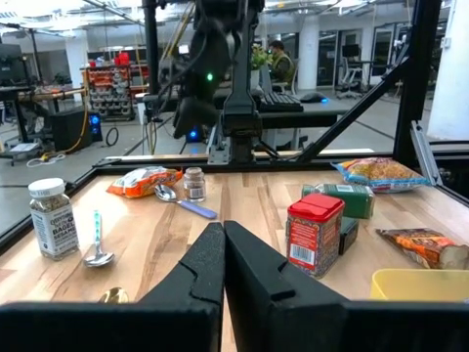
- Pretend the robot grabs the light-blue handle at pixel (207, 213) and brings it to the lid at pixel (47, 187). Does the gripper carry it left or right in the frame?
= left
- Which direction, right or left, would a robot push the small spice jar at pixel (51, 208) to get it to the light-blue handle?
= right
